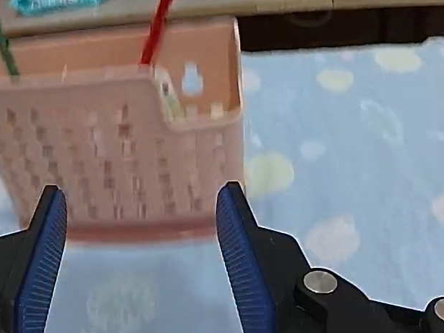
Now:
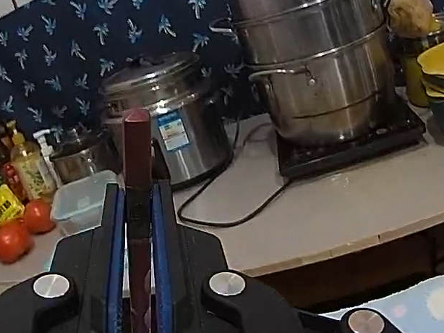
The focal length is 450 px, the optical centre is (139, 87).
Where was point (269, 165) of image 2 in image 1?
out of view
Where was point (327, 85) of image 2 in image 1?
out of view
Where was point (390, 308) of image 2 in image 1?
[339, 54]
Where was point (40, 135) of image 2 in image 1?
out of view
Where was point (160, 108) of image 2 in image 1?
out of view
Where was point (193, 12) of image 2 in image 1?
out of view
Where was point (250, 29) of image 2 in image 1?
out of view
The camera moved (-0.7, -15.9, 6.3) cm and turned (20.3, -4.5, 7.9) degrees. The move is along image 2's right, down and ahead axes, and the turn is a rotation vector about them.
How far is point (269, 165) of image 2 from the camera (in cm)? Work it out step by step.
Same point in image 1: out of view, so can't triangulate
Depth by eye ~ 88.9 cm
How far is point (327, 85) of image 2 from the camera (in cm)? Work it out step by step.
Same point in image 1: out of view, so can't triangulate
Depth by eye ~ 71.9 cm
